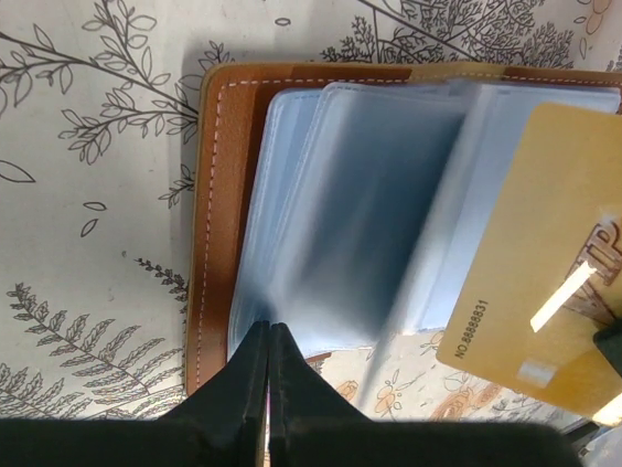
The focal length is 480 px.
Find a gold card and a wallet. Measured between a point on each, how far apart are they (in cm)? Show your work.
Gold card: at (610, 243), depth ≈ 11.0 cm
Wallet: at (354, 155), depth ≈ 12.2 cm
Difference across the image ≈ 6.3 cm
Depth difference = 12.2 - 11.0 = 1.2 cm
Total distance = √(difference across the image² + depth difference²) = √(6.3² + 1.2²) = 6.4 cm
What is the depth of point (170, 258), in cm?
12.4
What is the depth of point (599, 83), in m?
0.17
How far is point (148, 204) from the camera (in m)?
0.11
